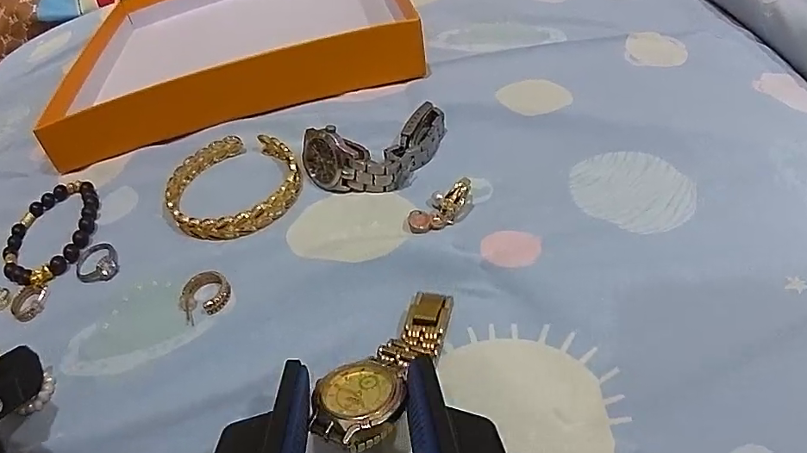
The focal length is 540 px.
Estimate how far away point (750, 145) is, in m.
0.182
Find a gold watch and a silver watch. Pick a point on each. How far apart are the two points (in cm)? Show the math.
Gold watch: at (358, 399), depth ≈ 11.8 cm
Silver watch: at (334, 162), depth ≈ 20.2 cm
Gap across the image ≈ 6.7 cm
Depth gap = 20.2 - 11.8 = 8.4 cm
Distance = sqrt(gap across the image^2 + depth gap^2) = sqrt(6.7^2 + 8.4^2) = 10.7 cm
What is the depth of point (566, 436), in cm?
12.7
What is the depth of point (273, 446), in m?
0.085
